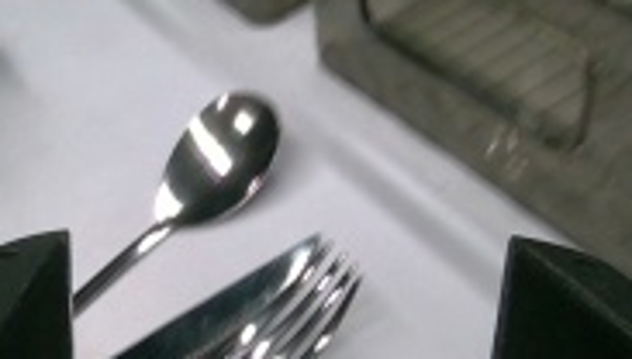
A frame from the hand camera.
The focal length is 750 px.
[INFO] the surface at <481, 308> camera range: 20.8 centimetres
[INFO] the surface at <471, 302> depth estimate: 21.0 centimetres
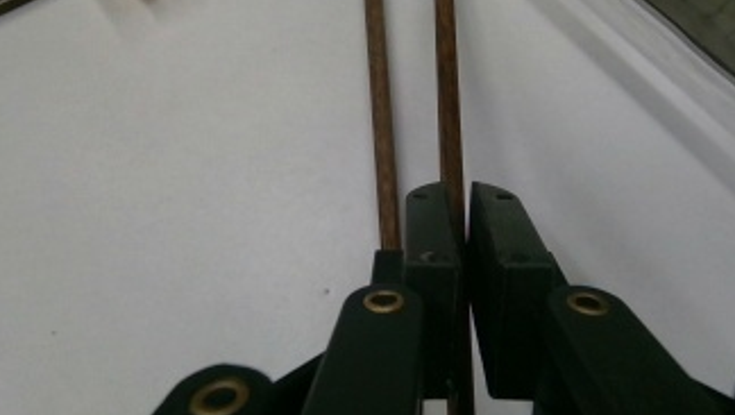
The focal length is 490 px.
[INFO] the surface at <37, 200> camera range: 16.4 centimetres
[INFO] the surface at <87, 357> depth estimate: 14.2 centimetres
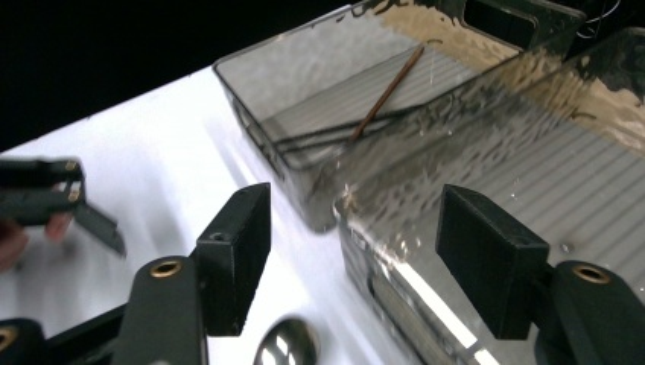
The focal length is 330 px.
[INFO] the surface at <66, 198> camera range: 20.6 centimetres
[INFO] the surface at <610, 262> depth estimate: 20.6 centimetres
